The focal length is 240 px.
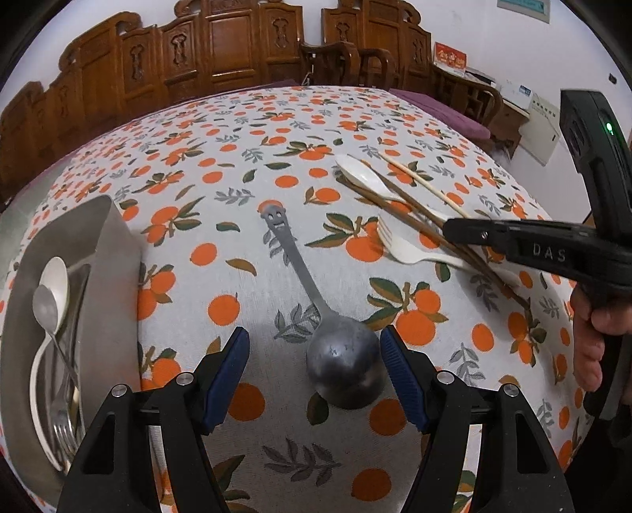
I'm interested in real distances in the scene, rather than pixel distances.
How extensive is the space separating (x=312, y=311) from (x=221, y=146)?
24.4 centimetres

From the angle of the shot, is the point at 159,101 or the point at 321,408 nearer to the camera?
the point at 321,408

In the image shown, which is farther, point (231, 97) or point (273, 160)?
point (231, 97)

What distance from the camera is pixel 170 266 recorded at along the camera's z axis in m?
0.155

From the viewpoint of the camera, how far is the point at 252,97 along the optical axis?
1.357 ft

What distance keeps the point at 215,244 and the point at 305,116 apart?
283 mm

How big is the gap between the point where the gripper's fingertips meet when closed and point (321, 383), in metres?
0.030

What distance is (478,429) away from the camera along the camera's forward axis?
0.321ft

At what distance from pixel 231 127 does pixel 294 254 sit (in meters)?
0.266

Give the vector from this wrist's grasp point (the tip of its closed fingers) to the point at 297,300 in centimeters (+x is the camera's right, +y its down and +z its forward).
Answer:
(-1.1, -1.5, 1.6)

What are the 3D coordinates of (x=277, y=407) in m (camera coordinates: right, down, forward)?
(-0.020, 0.071, 0.109)

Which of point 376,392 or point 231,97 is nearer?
point 376,392

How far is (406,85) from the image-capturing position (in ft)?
3.410

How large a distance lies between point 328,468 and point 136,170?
36.4 centimetres

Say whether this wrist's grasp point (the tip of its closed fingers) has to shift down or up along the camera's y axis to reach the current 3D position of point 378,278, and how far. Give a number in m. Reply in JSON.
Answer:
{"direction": "up", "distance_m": 0.028}

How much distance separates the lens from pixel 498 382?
11.5 cm

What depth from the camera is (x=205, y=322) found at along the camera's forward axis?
13.4cm

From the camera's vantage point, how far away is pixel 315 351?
115 millimetres

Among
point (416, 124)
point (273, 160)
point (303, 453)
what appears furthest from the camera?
point (416, 124)

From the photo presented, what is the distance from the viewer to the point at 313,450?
9.7 centimetres

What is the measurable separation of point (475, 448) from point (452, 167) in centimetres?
31.8

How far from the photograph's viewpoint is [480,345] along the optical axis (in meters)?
0.132

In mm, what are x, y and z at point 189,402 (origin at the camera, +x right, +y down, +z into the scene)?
(-43, 45, 65)

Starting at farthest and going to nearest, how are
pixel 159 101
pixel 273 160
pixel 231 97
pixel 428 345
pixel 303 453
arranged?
pixel 159 101, pixel 231 97, pixel 273 160, pixel 428 345, pixel 303 453

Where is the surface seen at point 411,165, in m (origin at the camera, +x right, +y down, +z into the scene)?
(0.114, -0.123, 0.256)

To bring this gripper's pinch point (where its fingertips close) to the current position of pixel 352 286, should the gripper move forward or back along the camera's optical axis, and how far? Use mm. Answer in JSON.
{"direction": "forward", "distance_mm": 24}

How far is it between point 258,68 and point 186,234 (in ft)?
3.697
